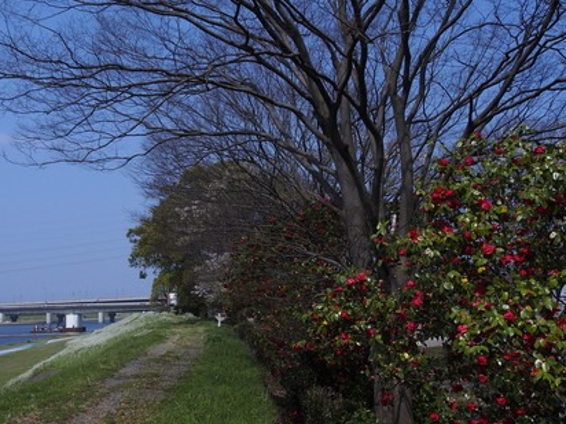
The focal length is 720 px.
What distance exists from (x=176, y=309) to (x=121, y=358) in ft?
116

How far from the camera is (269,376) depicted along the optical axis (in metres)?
19.5

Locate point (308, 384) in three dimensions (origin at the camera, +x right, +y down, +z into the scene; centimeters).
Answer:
(43, 292, 1199)

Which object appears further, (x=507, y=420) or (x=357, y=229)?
(x=357, y=229)

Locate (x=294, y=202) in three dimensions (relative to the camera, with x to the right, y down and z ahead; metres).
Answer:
(0.19, -0.15, 11.86)

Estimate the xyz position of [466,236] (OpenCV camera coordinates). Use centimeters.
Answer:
(133, 18, 530)

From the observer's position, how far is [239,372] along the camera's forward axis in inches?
581

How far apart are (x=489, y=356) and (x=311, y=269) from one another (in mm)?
4760

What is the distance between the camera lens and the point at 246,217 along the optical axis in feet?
41.4

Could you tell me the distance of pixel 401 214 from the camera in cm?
828

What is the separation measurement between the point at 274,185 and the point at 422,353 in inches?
231

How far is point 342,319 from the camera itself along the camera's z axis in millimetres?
6492

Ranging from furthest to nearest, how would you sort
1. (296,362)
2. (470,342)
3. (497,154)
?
(296,362), (497,154), (470,342)

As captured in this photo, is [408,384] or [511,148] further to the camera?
[408,384]

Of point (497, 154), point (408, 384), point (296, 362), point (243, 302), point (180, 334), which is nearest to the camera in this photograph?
point (497, 154)

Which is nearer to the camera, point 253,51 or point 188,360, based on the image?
point 253,51

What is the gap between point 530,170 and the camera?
5402 mm

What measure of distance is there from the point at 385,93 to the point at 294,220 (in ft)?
8.83

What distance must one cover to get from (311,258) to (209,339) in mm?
16093

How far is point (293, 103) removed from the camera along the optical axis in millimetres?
11705

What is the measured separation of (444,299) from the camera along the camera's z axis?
19.0ft

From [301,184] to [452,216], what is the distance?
6.61m

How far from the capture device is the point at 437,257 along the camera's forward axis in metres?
5.45
